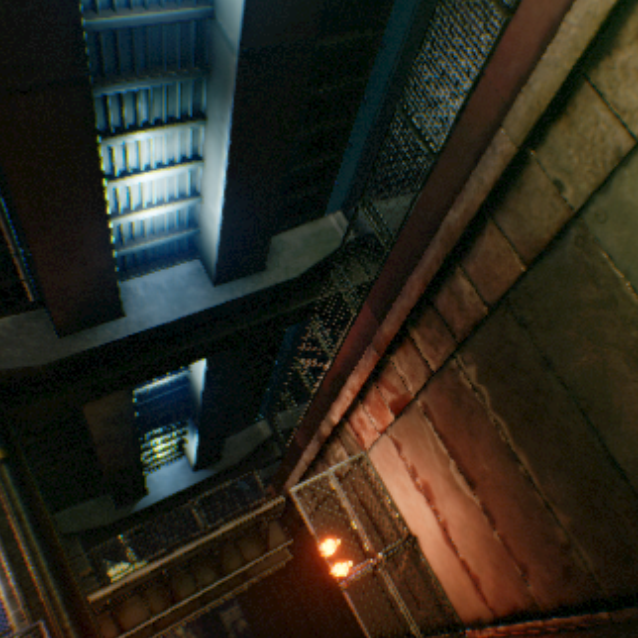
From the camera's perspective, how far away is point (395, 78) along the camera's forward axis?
2311 cm

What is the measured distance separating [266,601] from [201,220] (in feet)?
80.8

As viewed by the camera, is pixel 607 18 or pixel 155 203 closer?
pixel 607 18

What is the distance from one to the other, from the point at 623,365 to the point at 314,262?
745 inches

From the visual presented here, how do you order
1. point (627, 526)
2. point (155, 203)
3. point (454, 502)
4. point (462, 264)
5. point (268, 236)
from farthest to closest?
point (268, 236) > point (155, 203) > point (454, 502) > point (462, 264) > point (627, 526)

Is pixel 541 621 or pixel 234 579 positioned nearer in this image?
pixel 541 621

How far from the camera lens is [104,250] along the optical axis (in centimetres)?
1950

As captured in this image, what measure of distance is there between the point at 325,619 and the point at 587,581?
1876 centimetres

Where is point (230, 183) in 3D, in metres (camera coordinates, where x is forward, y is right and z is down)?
(19.54, -2.48, -4.00)

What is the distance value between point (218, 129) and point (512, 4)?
12.0m

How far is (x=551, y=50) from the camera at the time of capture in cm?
669

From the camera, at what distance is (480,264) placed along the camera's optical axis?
923cm

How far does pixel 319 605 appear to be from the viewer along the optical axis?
25912mm

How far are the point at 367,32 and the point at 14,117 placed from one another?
10.3m

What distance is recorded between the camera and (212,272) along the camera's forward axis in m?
23.9

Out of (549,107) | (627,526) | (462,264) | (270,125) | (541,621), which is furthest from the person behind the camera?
(270,125)

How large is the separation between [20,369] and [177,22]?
12.2 metres

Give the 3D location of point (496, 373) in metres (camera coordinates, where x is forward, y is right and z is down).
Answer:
(9.84, 2.87, 0.88)

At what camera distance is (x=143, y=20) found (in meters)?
15.1

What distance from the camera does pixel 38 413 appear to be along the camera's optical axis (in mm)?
23090

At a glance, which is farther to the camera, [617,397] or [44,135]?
[44,135]

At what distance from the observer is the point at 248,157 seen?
18895 millimetres

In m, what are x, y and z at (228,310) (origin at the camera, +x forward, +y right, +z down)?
(24.81, -3.27, -0.30)
